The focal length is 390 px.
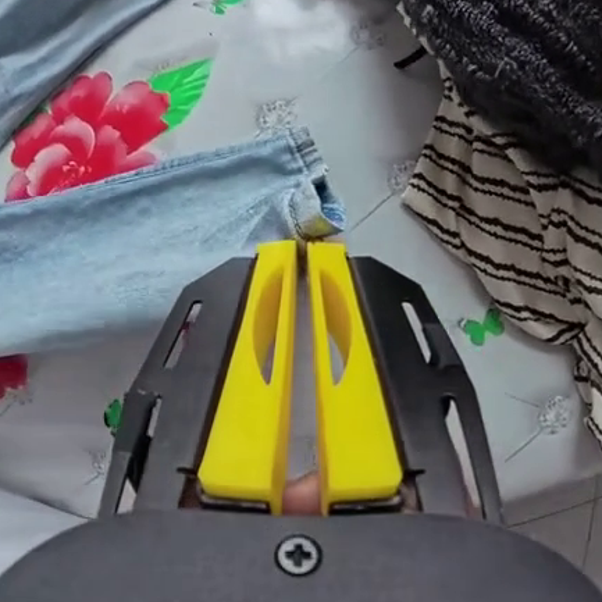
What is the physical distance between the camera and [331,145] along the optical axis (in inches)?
11.18

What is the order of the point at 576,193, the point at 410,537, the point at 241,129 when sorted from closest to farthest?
the point at 410,537 < the point at 576,193 < the point at 241,129

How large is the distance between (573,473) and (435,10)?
360mm

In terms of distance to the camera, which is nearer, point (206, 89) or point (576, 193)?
point (576, 193)

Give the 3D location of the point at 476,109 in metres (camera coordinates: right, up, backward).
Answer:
(0.110, 0.115, -0.208)

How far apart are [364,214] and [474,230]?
0.082 m

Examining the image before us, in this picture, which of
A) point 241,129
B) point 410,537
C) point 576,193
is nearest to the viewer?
point 410,537

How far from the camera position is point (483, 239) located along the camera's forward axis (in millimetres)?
255

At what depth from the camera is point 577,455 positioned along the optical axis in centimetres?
26.7

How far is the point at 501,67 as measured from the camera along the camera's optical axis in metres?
0.170

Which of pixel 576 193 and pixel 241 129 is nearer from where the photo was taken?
pixel 576 193

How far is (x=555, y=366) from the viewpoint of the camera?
26.9 centimetres

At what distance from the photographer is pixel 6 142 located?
0.317 m

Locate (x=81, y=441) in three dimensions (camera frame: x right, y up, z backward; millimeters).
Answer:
(-193, -130, -305)

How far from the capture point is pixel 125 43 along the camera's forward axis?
0.996 feet

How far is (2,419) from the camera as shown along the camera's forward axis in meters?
0.316

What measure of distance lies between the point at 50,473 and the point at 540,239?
462 mm

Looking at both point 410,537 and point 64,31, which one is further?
point 64,31

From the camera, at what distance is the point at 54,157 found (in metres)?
0.310

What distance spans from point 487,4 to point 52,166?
0.376 m

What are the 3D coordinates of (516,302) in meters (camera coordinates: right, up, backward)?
(0.154, -0.004, -0.256)

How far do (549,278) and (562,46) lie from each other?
6.30 inches

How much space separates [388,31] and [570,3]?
0.572 ft
